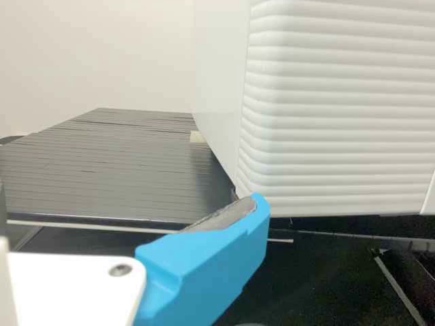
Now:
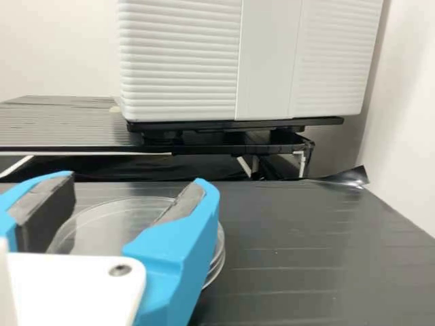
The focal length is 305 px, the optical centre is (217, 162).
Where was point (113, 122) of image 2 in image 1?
[198, 165]
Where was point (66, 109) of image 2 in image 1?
[139, 135]
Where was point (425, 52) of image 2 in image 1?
out of view
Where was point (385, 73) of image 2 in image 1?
out of view
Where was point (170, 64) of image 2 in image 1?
[331, 135]
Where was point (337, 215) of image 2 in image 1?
out of view
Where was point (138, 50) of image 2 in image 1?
[289, 114]
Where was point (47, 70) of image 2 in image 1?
[117, 80]
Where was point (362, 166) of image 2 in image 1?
out of view
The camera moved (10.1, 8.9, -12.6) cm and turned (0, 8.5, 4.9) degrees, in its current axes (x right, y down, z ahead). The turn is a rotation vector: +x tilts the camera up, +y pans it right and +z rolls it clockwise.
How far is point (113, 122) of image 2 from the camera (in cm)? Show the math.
Match in image 1: (198, 165)
Lens distortion: small
Without the rotation = (198, 165) rotated by (0, -8.5, -4.9) degrees = (152, 169)
Shift in y = 169 - 122 = 47 px
Pixels from centre = 169 - 162 = 7 px
Depth = (focal length * move down - pixels from centre * move ahead) / shift = (305 * 8.9 - 7 * (-12.6)) / 47 = (2714.5 - (-88.2)) / 47 = 2802.7 / 47 = 59.6 cm
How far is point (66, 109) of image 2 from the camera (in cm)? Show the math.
Match in image 1: (139, 135)
Lens distortion: small
Without the rotation = (139, 135) rotated by (0, -8.5, -4.9) degrees = (86, 143)
Shift in y = 143 - 109 = 34 px
Pixels from centre = 143 - 162 = -19 px
Depth = (focal length * move down - pixels from centre * move ahead) / shift = (305 * 8.9 - (-19) * (-12.6)) / 34 = (2714.5 - 239.4) / 34 = 2475.1 / 34 = 72.8 cm
